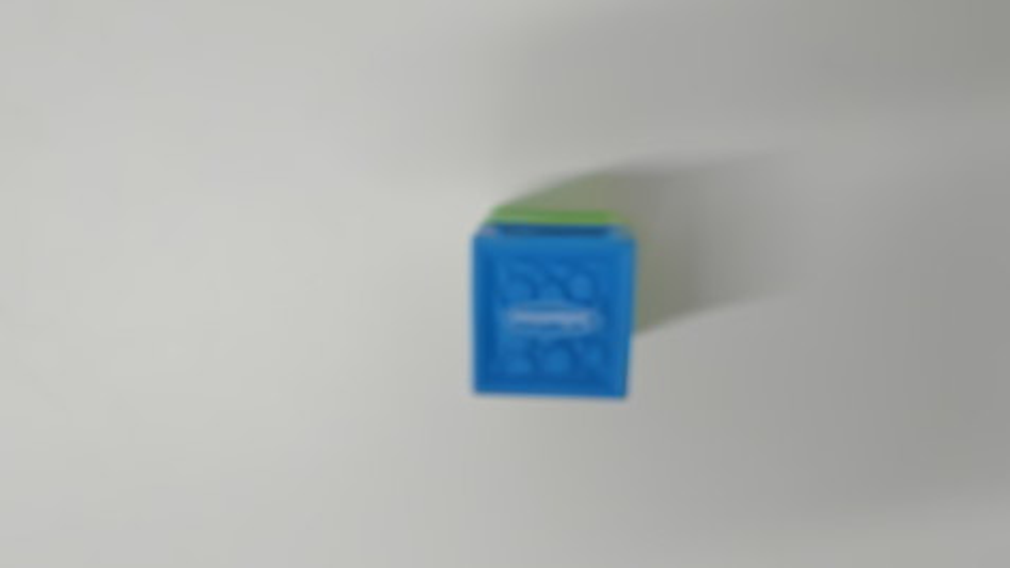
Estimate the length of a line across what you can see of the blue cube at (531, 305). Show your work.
Real size ≈ 5.2 cm
Endpoints: (475, 305), (633, 305)
Size in the image = 633 − 475 = 158 px
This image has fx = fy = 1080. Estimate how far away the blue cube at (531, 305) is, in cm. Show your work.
Depth = focal length × real size / size in the image = 1080 × 5.2 / 158 = 35.5 cm
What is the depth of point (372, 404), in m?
0.479
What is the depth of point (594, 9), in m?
0.432
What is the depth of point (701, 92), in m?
0.439
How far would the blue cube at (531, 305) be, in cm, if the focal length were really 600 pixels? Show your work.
Depth = focal length × real size / size in the image = 600 × 5.2 / 158 = 19.7 cm
